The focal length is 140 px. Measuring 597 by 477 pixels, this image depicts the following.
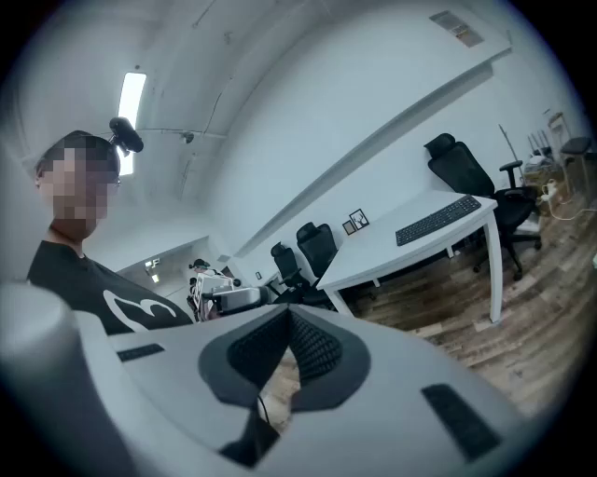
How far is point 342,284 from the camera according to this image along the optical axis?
2.343 ft

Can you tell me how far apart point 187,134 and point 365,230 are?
7.745ft

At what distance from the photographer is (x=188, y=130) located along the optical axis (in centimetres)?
132.6

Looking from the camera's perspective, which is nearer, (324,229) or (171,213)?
(324,229)

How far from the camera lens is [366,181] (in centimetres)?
132.0

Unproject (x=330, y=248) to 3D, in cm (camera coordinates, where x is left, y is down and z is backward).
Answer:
(-40.8, 12.4, -160.0)

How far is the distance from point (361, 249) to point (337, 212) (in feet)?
2.531

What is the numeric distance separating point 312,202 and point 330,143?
2.301 ft

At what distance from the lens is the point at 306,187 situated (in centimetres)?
152.2

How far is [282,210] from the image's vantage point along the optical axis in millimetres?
1791

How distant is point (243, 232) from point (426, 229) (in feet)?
7.640

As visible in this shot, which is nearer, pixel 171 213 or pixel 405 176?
pixel 405 176

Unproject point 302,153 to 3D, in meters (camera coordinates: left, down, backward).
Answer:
(-0.080, -0.921, -1.404)

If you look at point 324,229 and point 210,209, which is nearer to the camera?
point 324,229

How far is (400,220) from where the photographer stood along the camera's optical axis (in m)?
0.877

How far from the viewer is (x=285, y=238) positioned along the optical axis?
210.6 centimetres

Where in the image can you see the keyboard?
(438, 219)

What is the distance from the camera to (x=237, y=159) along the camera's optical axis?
186.0 centimetres
